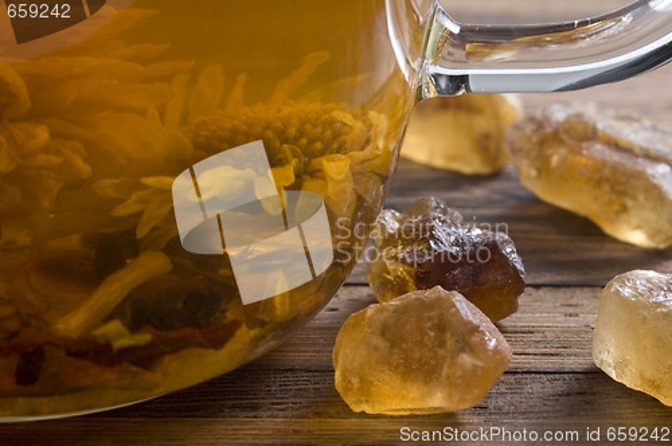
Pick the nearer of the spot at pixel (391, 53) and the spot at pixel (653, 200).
the spot at pixel (391, 53)
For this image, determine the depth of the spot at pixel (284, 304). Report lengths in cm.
22.8 cm
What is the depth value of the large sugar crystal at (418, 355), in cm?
22.4 cm
